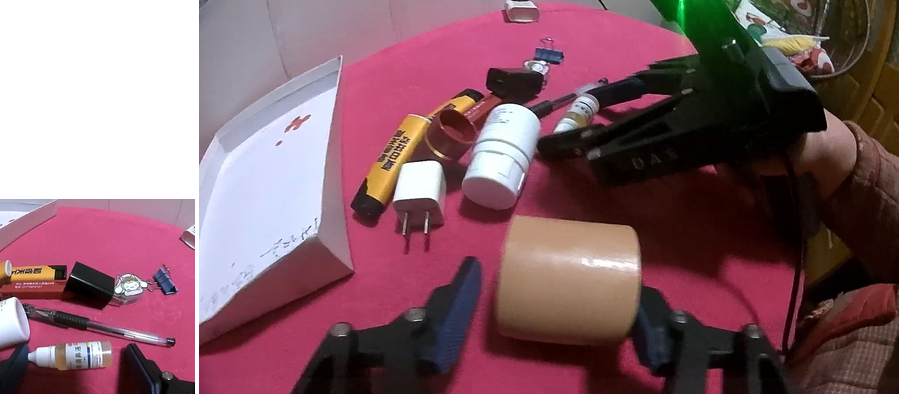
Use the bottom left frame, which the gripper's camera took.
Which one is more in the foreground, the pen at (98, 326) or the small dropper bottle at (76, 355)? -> Should be the small dropper bottle.
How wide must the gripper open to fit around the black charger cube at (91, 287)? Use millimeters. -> Roughly 42 millimeters.
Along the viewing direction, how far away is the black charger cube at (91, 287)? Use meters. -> Looks like 0.129 meters.
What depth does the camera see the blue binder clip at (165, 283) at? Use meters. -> Looks like 0.158 meters.
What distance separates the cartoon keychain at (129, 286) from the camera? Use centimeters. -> Estimated at 14.7 centimeters.
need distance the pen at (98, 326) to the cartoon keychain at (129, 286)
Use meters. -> roughly 0.054 meters
